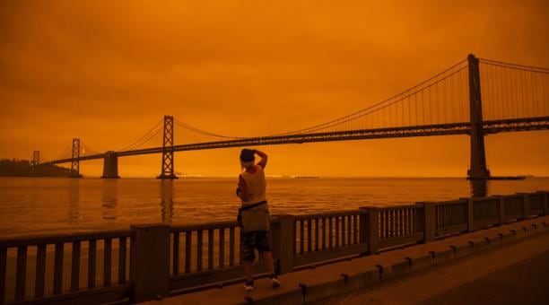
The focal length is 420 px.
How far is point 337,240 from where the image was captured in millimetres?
7410

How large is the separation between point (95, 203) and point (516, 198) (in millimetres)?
31488

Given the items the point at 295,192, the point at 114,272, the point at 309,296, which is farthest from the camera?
the point at 295,192

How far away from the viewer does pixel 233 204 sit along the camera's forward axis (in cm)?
3222

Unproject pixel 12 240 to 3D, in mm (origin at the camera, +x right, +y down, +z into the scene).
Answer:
(-2579, 869, 4141)

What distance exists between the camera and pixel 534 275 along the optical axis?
6.61 metres

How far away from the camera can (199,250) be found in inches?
223

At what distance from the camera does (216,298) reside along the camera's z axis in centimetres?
494

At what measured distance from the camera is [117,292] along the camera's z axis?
15.9 ft

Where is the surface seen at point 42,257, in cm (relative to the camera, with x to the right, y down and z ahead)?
(-240, 108, 435)

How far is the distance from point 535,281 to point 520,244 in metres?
3.96

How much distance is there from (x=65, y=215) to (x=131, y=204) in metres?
9.17

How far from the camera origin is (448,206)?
409 inches

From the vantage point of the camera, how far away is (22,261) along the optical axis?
4.26 meters

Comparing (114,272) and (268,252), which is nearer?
(268,252)

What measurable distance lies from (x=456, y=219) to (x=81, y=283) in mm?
8908

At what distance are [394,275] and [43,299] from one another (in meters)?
4.92

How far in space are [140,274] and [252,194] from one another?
1.62 meters

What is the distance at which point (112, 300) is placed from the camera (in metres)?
4.84

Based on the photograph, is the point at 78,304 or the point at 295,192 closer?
the point at 78,304

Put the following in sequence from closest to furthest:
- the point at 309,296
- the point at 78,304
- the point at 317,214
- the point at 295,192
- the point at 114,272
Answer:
the point at 78,304, the point at 309,296, the point at 317,214, the point at 114,272, the point at 295,192

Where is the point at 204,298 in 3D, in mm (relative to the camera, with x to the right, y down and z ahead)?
(-826, 1710, 4941)

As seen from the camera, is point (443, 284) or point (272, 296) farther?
point (443, 284)
